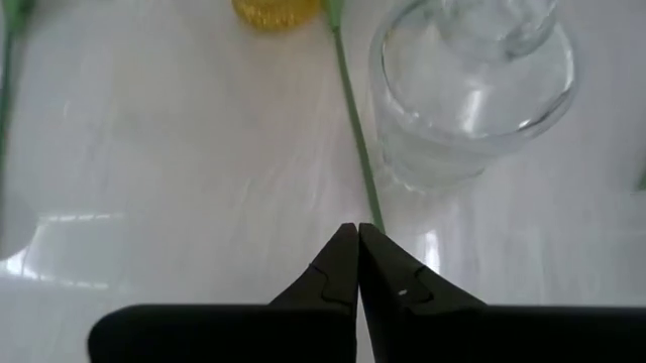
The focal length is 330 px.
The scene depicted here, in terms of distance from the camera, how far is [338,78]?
214 millimetres

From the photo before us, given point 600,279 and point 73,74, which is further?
point 73,74

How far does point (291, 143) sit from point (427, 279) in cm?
14.7

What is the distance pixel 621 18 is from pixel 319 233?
0.244m

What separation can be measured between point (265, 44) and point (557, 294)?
0.229 m

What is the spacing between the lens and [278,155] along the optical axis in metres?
0.199

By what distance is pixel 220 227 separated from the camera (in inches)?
7.34

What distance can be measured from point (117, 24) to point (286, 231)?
0.682ft

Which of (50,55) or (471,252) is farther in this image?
(50,55)

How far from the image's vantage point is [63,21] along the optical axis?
0.812 feet

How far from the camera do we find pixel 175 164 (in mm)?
202

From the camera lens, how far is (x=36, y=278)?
7.22 inches

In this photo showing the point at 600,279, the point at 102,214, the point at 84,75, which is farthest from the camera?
the point at 84,75

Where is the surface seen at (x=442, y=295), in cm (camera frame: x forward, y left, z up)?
(6.1, -2.2, -2.1)

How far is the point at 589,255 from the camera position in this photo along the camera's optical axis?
0.167 metres

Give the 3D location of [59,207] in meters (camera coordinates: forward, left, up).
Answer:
(0.197, 0.163, -0.015)

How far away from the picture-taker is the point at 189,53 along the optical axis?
230mm
